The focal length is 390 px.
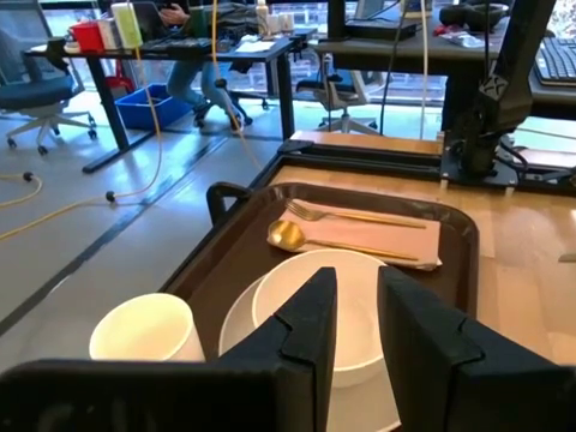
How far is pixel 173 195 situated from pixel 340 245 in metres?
1.953

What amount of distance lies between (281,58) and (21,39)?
2.432 meters

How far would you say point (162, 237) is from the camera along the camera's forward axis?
2.013 metres

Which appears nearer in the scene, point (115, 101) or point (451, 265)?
point (451, 265)

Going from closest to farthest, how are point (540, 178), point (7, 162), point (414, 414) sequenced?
point (414, 414) < point (540, 178) < point (7, 162)

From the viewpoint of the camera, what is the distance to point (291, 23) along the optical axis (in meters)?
2.272

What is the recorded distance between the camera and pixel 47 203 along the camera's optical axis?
7.767ft

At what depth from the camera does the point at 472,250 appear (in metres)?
0.509

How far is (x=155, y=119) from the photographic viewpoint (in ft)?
9.796

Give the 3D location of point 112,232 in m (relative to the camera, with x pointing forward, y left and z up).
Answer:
(2.089, 0.919, -0.086)

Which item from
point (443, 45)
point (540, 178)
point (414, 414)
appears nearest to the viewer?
point (414, 414)

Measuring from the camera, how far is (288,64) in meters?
2.207

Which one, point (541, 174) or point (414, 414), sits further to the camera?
point (541, 174)

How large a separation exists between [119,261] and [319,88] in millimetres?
1459

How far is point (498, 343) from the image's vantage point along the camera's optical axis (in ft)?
0.202

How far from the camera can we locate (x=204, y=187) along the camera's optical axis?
2.384 metres

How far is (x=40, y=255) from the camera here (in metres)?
1.971

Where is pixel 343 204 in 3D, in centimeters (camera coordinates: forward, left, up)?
(64.1, -9.3, 1.9)

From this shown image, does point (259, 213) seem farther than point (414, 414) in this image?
Yes

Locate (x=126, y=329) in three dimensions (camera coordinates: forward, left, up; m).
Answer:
(0.354, 0.144, -0.102)

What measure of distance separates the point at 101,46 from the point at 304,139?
6.014 feet

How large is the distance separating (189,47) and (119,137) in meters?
1.271

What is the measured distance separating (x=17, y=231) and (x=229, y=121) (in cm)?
168.5
